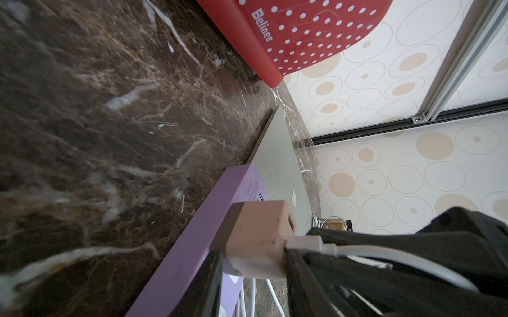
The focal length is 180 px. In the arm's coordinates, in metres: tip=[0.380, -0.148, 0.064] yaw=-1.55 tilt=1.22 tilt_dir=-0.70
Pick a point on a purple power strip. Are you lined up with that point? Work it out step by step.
Purple power strip: at (200, 241)
Going straight down, the gripper lands at: (251, 258)
Gap right in the picture ≈ 0.002 m
Gap up in the picture ≈ 0.006 m
Picture right, in the arm's axes = (cos(yaw), sin(yaw)) = (cos(-1.55), sin(-1.55)) = (0.021, -1.000)
Picture up, in the arm's axes = (-sin(yaw), cos(yaw)) = (1.000, 0.021)
Move = gap right × picture right + gap up × picture up = 0.002 × (0.021, -1.000) + 0.006 × (1.000, 0.021) = (0.006, -0.002) m
Goal = tip + move = (0.380, -0.148) + (0.006, -0.002) = (0.386, -0.150) m
Length of the move = √(0.006² + (-0.002)²) = 0.006 m
Lined up (within 0.02 m)? 0.006 < 0.02, so yes
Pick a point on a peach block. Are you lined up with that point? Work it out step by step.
Peach block: at (255, 236)
Going straight down, the gripper lands at: (251, 258)
Gap right in the picture ≈ 0.005 m
Gap up in the picture ≈ 0.011 m
Picture right, in the arm's axes = (cos(yaw), sin(yaw)) = (cos(-1.55), sin(-1.55)) = (0.021, -1.000)
Picture up, in the arm's axes = (-sin(yaw), cos(yaw)) = (1.000, 0.021)
Move = gap right × picture right + gap up × picture up = 0.005 × (0.021, -1.000) + 0.011 × (1.000, 0.021) = (0.011, -0.005) m
Goal = tip + move = (0.380, -0.148) + (0.011, -0.005) = (0.391, -0.153) m
Length of the move = √(0.011² + (-0.005)²) = 0.012 m
Lined up (within 0.02 m)? 0.012 < 0.02, so yes
